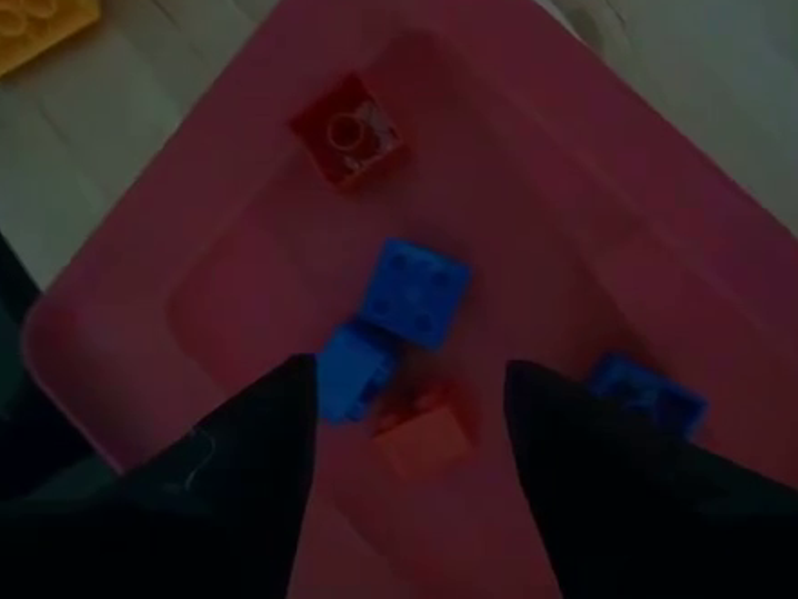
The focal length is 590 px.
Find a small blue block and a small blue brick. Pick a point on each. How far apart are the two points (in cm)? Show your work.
Small blue block: at (418, 283), depth ≈ 20.7 cm
Small blue brick: at (359, 361), depth ≈ 20.4 cm
Gap in the image plane ≈ 3.4 cm
Depth gap = 20.7 - 20.4 = 0.3 cm
Total distance = √(gap in the image plane² + depth gap²) = √(3.4² + 0.3²) = 3.4 cm
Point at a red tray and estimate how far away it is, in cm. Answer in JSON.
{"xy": [551, 185], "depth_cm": 21.7}
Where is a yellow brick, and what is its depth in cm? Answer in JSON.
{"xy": [20, 0], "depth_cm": 22.6}
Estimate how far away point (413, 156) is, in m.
0.227
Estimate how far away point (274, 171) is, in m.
0.238
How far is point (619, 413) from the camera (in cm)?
8.0
